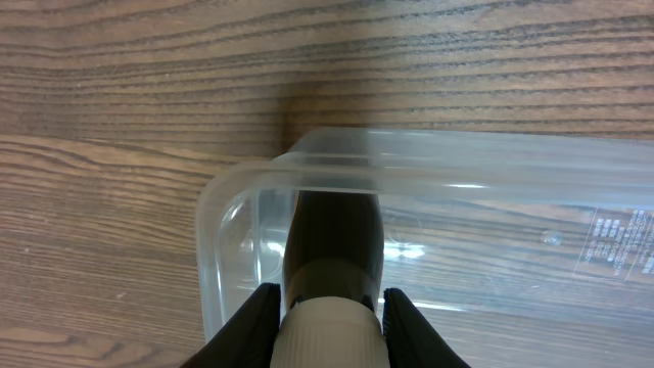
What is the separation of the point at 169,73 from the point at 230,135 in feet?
0.149

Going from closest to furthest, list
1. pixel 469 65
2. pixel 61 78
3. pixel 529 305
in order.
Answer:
pixel 469 65
pixel 61 78
pixel 529 305

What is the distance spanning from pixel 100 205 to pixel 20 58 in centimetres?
9.2

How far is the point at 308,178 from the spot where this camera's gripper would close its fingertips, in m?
0.092

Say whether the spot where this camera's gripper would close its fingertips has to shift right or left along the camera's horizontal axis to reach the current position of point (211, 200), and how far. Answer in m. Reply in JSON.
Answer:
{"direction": "left", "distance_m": 0.071}

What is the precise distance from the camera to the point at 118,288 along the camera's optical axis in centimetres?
23.7

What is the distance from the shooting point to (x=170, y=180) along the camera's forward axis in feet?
0.660

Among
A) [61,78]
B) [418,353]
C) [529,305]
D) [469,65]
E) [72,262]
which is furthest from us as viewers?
[72,262]

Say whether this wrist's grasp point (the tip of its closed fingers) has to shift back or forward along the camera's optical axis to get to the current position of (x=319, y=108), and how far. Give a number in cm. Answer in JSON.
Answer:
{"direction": "forward", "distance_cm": 8.1}

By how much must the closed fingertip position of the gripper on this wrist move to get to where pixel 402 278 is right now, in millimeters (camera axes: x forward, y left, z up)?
(115, -48, -25)

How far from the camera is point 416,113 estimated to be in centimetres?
17.2

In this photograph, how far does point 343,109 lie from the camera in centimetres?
17.5

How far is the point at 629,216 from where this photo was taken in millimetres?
180

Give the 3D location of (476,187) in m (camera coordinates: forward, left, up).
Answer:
(0.183, -0.082, -0.001)

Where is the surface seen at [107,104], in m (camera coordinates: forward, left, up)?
(0.187, 0.126, 0.046)

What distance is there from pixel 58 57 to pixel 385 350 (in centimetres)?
22.0

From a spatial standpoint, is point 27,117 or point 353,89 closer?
point 353,89

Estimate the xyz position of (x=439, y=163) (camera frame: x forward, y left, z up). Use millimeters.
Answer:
(180, -60, 12)

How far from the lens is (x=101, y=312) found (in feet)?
0.811

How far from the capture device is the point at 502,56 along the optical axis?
159 mm

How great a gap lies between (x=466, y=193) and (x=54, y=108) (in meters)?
0.242

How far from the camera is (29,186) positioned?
213 mm

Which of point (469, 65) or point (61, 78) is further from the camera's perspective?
point (61, 78)

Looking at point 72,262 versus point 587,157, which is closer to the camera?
point 587,157

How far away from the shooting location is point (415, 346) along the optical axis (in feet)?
0.207

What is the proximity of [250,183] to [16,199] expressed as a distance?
163 millimetres

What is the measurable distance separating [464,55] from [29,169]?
0.266m
